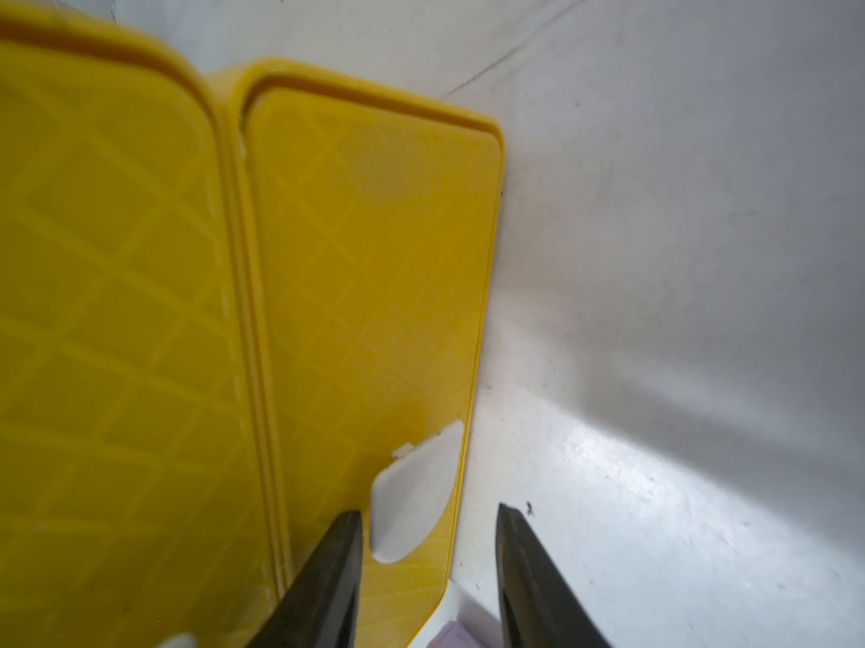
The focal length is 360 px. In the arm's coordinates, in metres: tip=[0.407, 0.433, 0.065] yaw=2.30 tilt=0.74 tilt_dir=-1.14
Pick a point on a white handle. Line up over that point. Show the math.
White handle: pixel (416, 494)
Going straight down, the gripper lands at: (514, 453)
Error right in the image: about -0.014 m
Error up in the image: about -0.002 m
Image right, in the arm's axes = (cos(yaw), sin(yaw)) = (cos(2.30), sin(2.30)) = (-0.666, 0.746)
Image up, in the arm's axes = (-sin(yaw), cos(yaw)) = (-0.746, -0.666)
Move = error right * image right + error up * image up = -0.014 * (-0.666, 0.746) + (-0.002) * (-0.746, -0.666) = (0.011, -0.009) m
Goal = tip + move = (0.407, 0.433) + (0.011, -0.009) = (0.418, 0.424) m
Distance to move = sqrt(0.011^2 + (-0.009)^2) = 0.014 m
Lined up already (within 0.02 m)? 0.014 < 0.02, so yes
